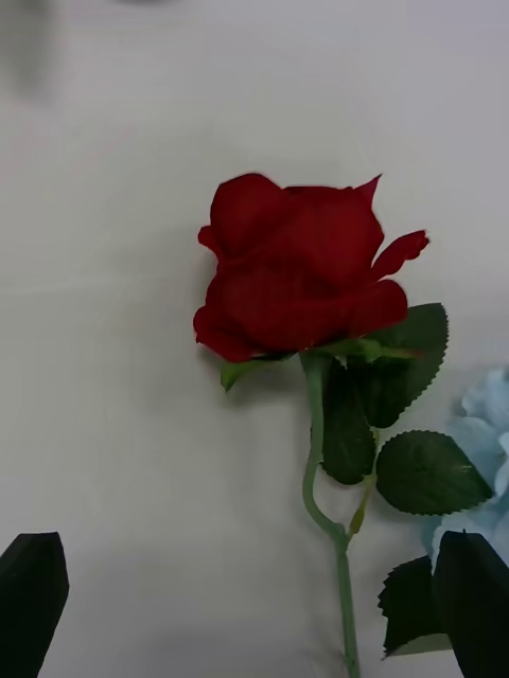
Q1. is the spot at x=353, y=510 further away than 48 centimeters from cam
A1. no

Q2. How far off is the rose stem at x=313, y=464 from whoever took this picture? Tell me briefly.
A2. The distance from the camera to the rose stem at x=313, y=464 is 18.9 centimeters.

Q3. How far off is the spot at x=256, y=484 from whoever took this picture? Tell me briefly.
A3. Seen from the camera, the spot at x=256, y=484 lies at a depth of 18.7 centimeters.

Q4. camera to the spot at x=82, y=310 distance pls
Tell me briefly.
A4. The spot at x=82, y=310 has a depth from the camera of 17.3 centimeters.

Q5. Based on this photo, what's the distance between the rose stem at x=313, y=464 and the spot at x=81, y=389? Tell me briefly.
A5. The 3D distance between the rose stem at x=313, y=464 and the spot at x=81, y=389 comes to 10.6 centimeters.

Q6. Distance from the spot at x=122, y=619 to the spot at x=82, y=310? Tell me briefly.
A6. The spot at x=122, y=619 lies at a distance from the spot at x=82, y=310 of about 12.8 centimeters.

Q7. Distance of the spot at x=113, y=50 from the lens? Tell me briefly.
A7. The spot at x=113, y=50 has a depth from the camera of 18.5 centimeters.

